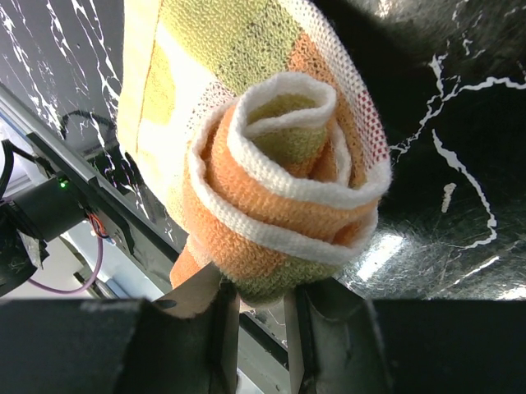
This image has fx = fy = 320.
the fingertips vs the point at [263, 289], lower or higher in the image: higher
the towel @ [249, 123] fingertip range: 7.9 cm
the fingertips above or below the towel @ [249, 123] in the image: below
